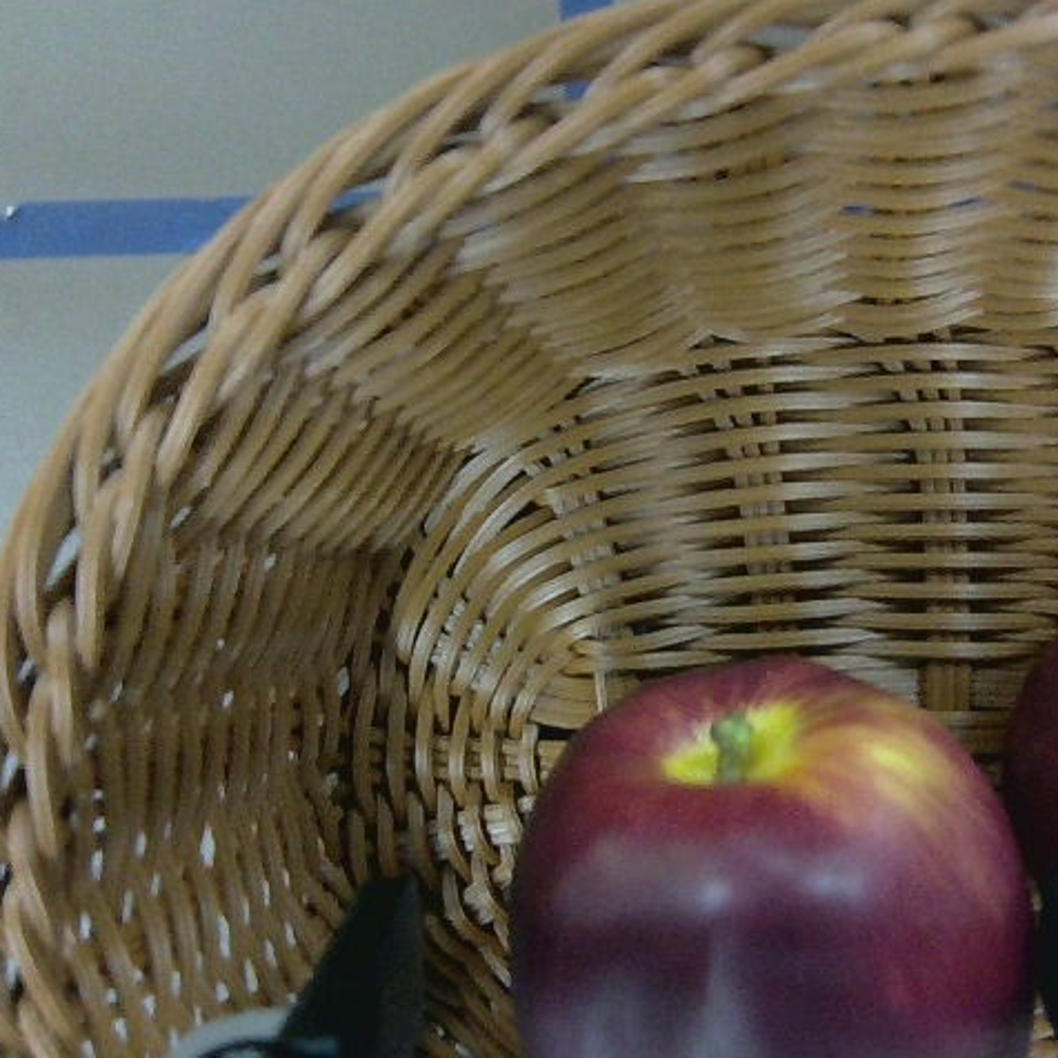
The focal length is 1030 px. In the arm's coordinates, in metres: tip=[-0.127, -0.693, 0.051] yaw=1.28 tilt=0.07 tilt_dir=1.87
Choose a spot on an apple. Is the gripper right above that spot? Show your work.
Apple: at (767, 867)
Where the gripper would land: (723, 899)
Error right in the picture ~ 0.001 m
Error up in the picture ~ 0.018 m
Picture right, in the arm's axes = (cos(yaw), sin(yaw)) = (cos(1.28), sin(1.28)) = (0.287, 0.958)
Picture up, in the arm's axes = (-sin(yaw), cos(yaw)) = (-0.958, 0.287)
Move = error right * picture right + error up * picture up = 0.001 * (0.287, 0.958) + 0.018 * (-0.958, 0.287) = (-0.017, 0.006) m
New position = tip + move = (-0.127, -0.693) + (-0.017, 0.006) = (-0.144, -0.687) m
Distance to move = sqrt((-0.017)**2 + 0.006**2) = 0.018 m
Lined up (within 0.02 m)? 0.018 < 0.02, so yes
